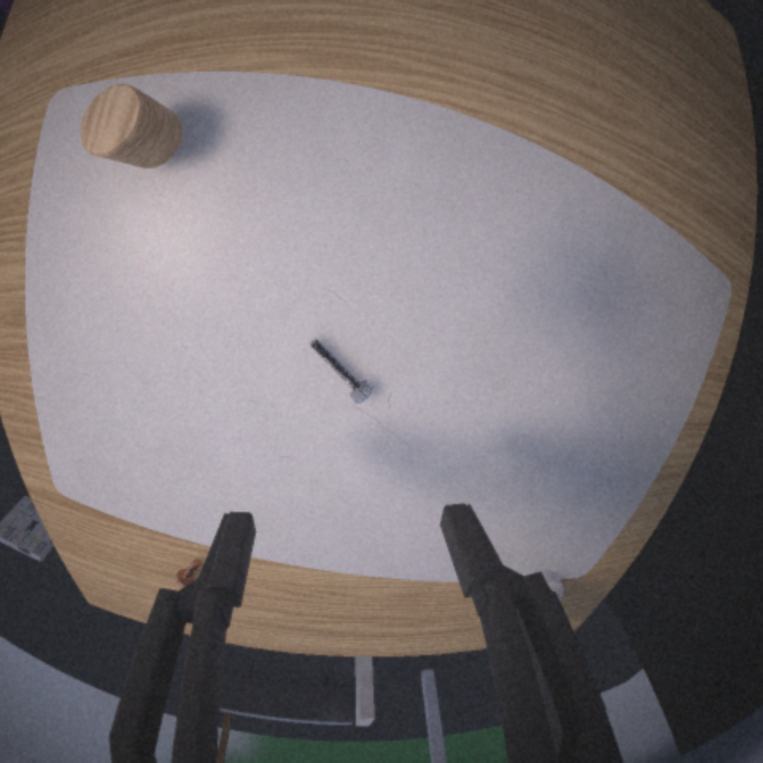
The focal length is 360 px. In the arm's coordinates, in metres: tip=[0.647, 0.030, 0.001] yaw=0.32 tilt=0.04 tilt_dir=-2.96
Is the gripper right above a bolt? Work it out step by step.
Bolt: at (360, 387)
Going straight down, the gripper lands at: (347, 413)
Gap right in the image ≈ 0.007 m
Gap up in the image ≈ 0.022 m
Image right, in the arm's axes = (cos(yaw), sin(yaw)) = (cos(0.32), sin(0.32)) = (0.949, 0.315)
Image up, in the arm's axes = (-sin(yaw), cos(yaw)) = (-0.315, 0.949)
Move = gap right * image right + gap up * image up = 0.007 * (0.949, 0.315) + 0.022 * (-0.315, 0.949) = (0.000, 0.023) m
Goal = tip + move = (0.647, 0.030) + (0.000, 0.023) = (0.647, 0.053) m
Distance to move = sqrt(0.000^2 + 0.023^2) = 0.023 m
Lined up (within 0.02 m)? 0.023 >= 0.02, so no
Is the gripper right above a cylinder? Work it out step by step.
Cylinder: at (131, 127)
Going straight down, the gripper lands at: (347, 413)
Gap right in the image ≈ -0.098 m
Gap up in the image ≈ 0.171 m
Image right, in the arm's axes = (cos(yaw), sin(yaw)) = (cos(0.32), sin(0.32)) = (0.949, 0.315)
Image up, in the arm's axes = (-sin(yaw), cos(yaw)) = (-0.315, 0.949)
Move = gap right * image right + gap up * image up = -0.098 * (0.949, 0.315) + 0.171 * (-0.315, 0.949) = (-0.147, 0.131) m
Goal = tip + move = (0.647, 0.030) + (-0.147, 0.131) = (0.500, 0.161) m
Distance to move = sqrt((-0.147)^2 + 0.131^2) = 0.197 m
Lined up (within 0.02 m)? 0.197 >= 0.02, so no
